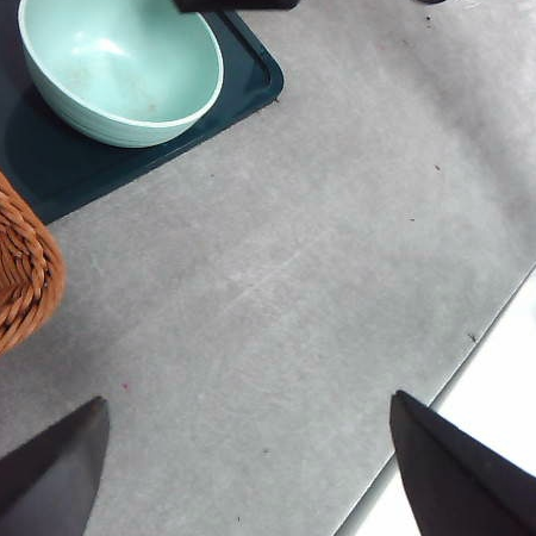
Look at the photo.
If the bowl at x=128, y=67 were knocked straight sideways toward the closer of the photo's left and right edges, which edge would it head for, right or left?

Left

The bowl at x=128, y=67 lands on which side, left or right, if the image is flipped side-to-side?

Right

